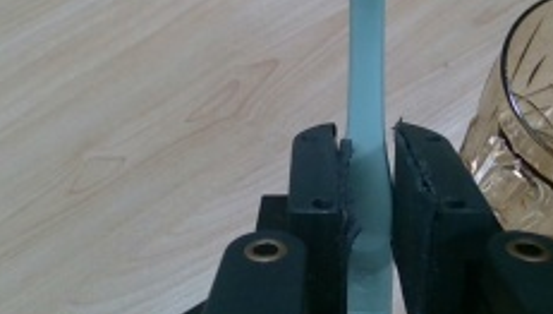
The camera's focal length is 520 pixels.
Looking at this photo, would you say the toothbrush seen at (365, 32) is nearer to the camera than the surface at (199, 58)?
yes
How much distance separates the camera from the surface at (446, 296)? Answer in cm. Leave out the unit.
7.9
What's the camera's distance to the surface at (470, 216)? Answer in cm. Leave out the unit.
7.5
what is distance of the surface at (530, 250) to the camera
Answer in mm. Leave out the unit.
72
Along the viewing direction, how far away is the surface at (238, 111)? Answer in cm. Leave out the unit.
28.6
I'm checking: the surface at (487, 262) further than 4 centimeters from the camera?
yes
